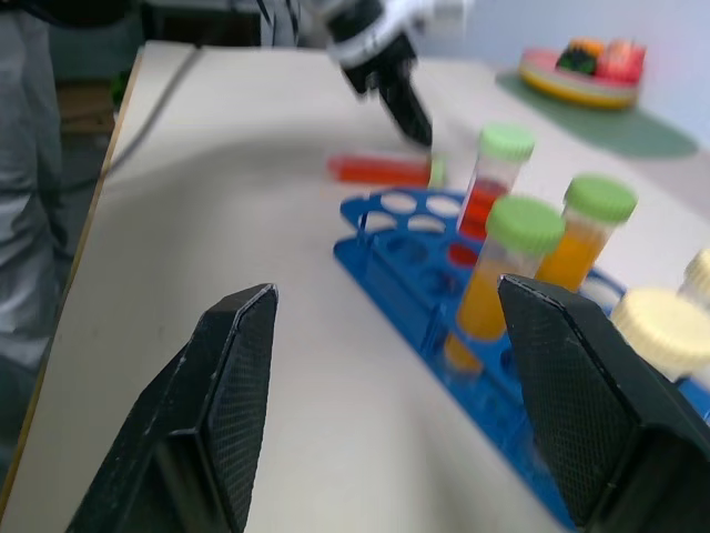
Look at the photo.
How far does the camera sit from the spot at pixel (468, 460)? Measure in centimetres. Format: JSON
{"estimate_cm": 22.8}
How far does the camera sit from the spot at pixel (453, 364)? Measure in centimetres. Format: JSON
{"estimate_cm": 25.6}
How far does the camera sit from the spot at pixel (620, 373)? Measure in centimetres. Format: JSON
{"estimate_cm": 6.4}
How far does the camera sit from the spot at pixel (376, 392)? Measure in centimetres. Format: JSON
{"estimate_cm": 25.3}
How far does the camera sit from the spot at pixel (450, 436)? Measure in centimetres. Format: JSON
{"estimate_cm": 23.8}
